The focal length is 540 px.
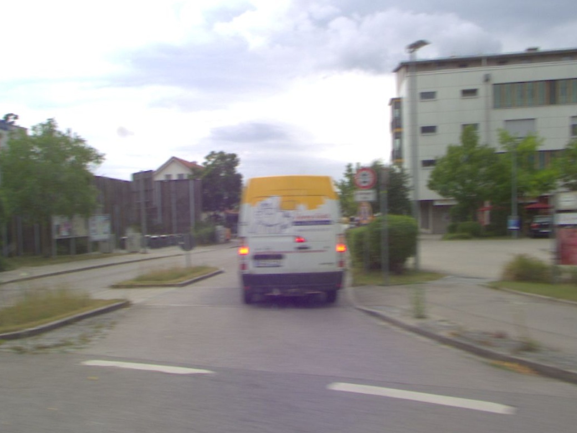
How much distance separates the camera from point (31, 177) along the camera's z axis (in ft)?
79.1

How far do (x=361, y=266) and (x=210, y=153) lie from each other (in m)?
34.0

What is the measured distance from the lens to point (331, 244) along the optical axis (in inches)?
402

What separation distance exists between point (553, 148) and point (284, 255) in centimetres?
4357

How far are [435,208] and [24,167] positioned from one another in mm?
35962

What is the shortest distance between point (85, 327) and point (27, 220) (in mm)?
21953

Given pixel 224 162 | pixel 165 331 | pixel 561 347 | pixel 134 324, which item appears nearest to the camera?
pixel 561 347

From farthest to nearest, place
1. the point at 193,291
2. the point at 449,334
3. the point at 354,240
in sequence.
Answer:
the point at 354,240 > the point at 193,291 > the point at 449,334

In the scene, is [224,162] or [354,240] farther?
[224,162]

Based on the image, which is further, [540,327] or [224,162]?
[224,162]

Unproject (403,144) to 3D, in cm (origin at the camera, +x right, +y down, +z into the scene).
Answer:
(1090, -660, 5311)

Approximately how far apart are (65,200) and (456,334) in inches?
836

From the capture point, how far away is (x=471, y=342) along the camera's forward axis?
6.65 metres

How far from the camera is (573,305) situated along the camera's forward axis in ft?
28.9

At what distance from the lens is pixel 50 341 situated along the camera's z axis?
23.2 ft

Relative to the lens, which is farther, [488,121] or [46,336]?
[488,121]

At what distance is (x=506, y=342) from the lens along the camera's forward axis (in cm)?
649

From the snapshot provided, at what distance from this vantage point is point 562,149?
47040 millimetres

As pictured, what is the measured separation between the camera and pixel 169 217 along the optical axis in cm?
4614

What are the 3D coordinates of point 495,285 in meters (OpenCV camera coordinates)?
(4.24, 1.37, 11.43)

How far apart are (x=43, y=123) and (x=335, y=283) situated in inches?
845

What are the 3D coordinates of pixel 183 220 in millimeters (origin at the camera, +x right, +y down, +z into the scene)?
(-9020, 349, 46107)

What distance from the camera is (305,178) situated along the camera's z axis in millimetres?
10244
